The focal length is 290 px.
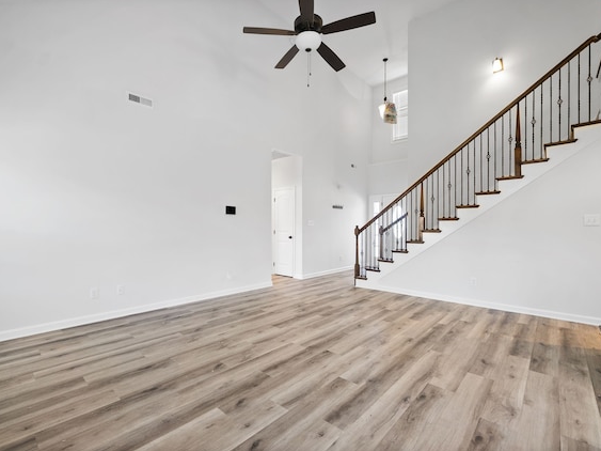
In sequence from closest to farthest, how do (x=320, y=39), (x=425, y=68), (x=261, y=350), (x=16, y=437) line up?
(x=16, y=437)
(x=261, y=350)
(x=320, y=39)
(x=425, y=68)

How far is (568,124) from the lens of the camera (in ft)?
15.3

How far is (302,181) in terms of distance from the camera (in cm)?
649

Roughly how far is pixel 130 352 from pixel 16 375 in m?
0.82

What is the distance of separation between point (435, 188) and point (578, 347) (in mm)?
3465

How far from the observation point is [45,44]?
315 cm

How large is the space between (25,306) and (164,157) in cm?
242

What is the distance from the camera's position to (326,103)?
7.09 m

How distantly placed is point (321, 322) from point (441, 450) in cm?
209

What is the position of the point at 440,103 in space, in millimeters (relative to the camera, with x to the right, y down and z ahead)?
(2771, -2436, 5894)

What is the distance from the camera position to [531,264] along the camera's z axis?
4107 millimetres

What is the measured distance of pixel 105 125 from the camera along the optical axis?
361cm

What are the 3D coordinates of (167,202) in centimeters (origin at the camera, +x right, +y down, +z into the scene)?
(-198, -34, 419)

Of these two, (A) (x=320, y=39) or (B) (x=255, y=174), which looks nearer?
(A) (x=320, y=39)

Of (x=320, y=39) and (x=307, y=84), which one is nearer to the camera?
(x=320, y=39)

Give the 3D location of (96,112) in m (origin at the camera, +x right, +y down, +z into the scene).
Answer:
(-2.58, -1.42, 3.54)

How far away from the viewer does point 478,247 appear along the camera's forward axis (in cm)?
448

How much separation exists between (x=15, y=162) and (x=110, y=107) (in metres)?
1.25

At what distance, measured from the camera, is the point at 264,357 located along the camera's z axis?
2.62 metres

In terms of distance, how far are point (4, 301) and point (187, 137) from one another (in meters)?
2.98

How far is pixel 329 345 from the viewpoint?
289 centimetres

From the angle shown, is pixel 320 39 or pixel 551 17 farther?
pixel 551 17

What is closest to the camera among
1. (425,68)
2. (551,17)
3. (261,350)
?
(261,350)
